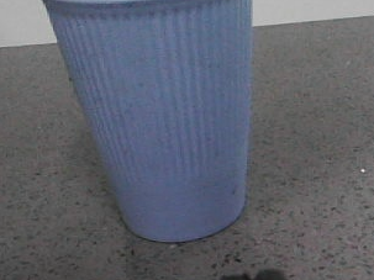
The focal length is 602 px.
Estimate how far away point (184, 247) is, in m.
0.257
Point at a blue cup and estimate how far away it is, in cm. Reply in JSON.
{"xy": [162, 93], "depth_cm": 21.8}
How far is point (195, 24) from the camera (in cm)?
20.9
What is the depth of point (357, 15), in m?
0.555
